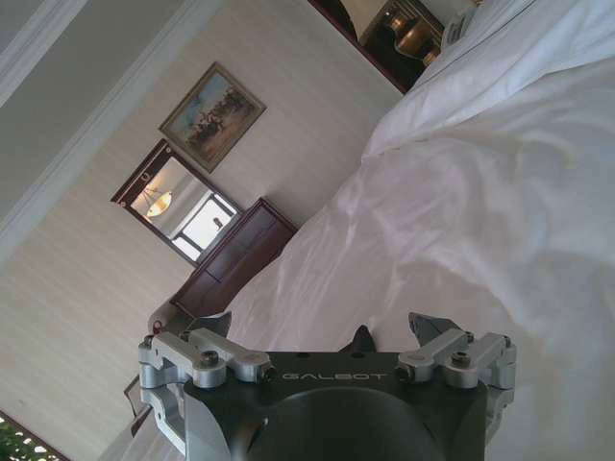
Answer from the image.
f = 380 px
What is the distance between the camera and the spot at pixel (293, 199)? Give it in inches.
139.7
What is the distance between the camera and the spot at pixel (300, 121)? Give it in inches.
136.6
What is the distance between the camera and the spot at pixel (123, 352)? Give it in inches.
142.8
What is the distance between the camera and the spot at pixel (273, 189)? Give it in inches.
138.9
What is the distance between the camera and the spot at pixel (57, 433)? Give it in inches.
144.5
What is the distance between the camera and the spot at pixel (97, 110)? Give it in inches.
129.9
